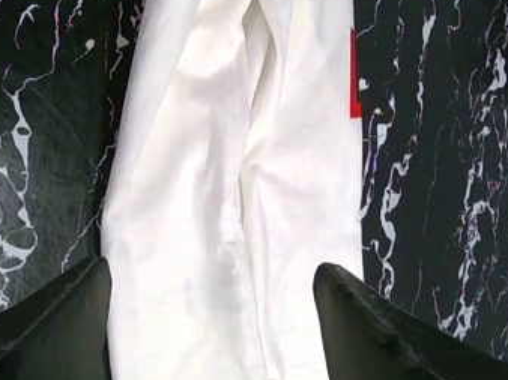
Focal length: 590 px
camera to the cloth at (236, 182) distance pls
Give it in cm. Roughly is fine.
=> Approximately 41cm
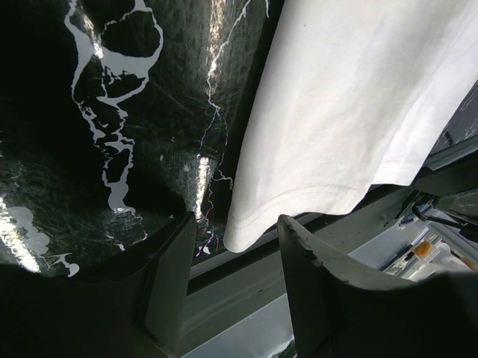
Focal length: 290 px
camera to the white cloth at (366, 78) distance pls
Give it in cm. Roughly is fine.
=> Approximately 15cm
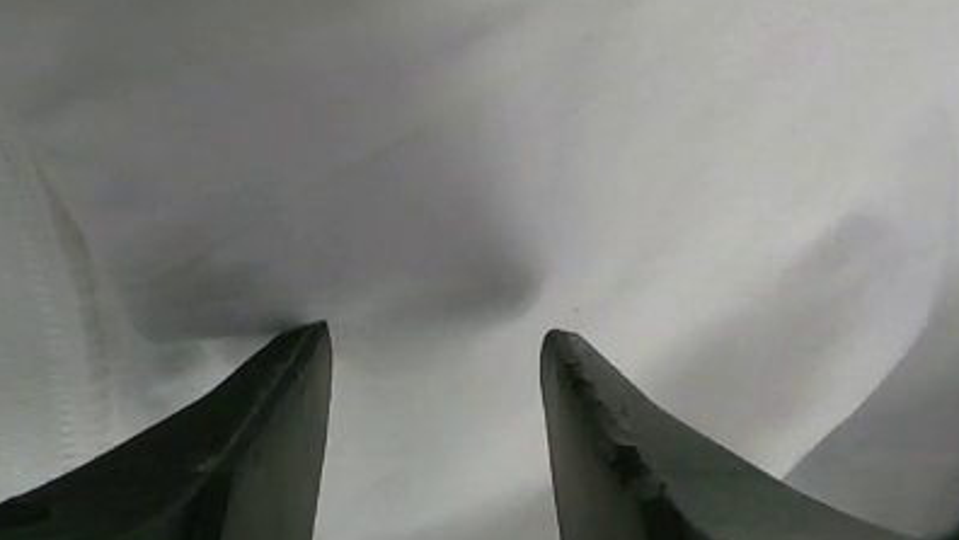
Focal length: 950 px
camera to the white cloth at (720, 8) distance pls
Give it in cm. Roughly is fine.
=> Approximately 14cm
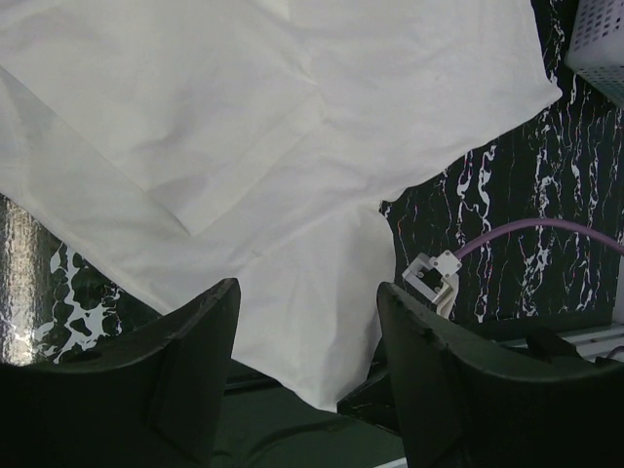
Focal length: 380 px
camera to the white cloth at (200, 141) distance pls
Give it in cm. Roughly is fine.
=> Approximately 32cm
